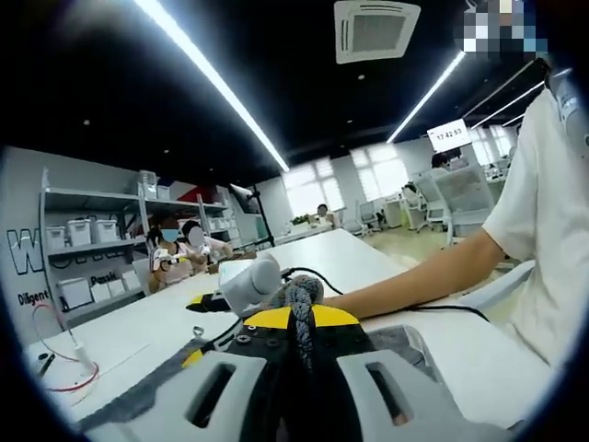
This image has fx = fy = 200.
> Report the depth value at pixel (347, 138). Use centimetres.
About 444.4 centimetres.
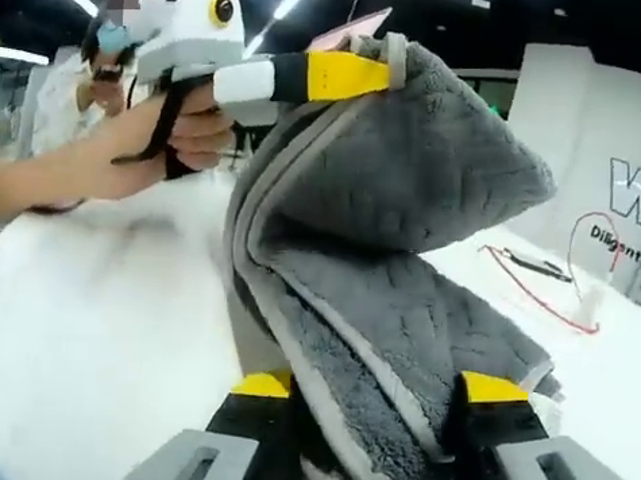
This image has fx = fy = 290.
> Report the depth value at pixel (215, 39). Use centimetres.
About 14.2 centimetres.
